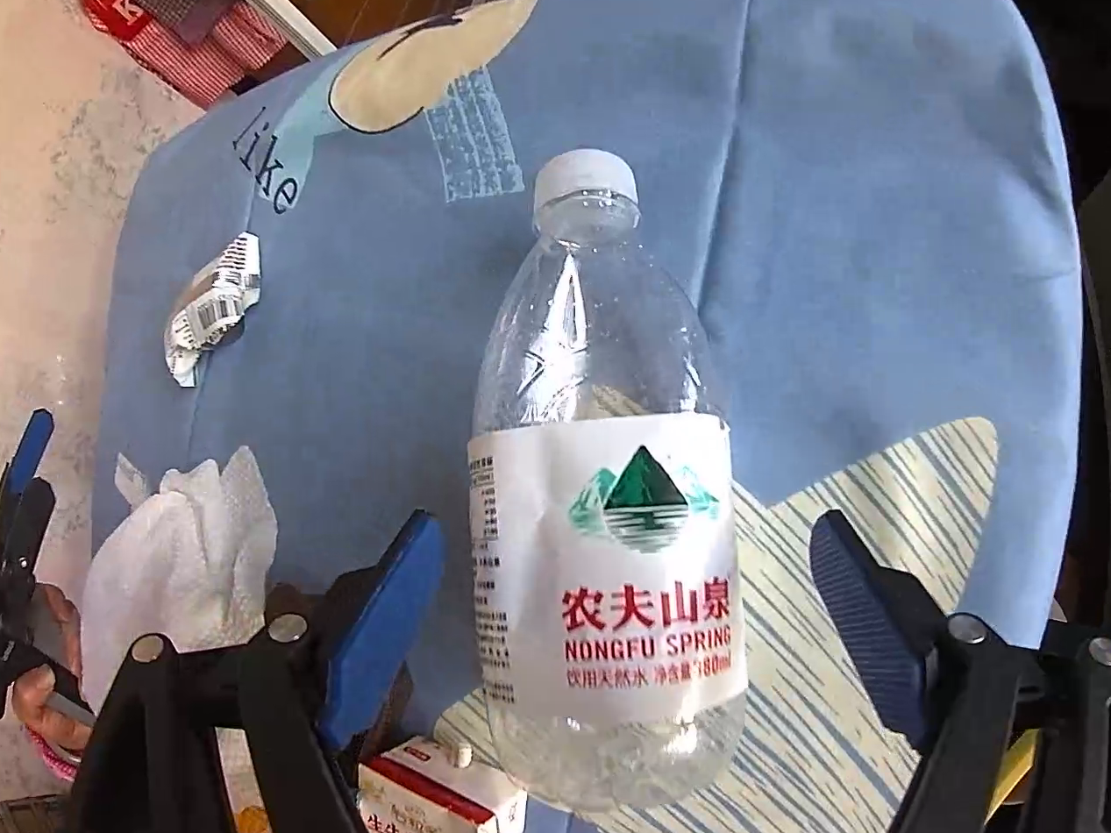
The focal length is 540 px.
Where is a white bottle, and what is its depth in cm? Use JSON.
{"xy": [610, 617], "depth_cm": 9.8}
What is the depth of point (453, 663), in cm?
16.4
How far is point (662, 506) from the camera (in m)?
0.10
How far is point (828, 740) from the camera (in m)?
0.13
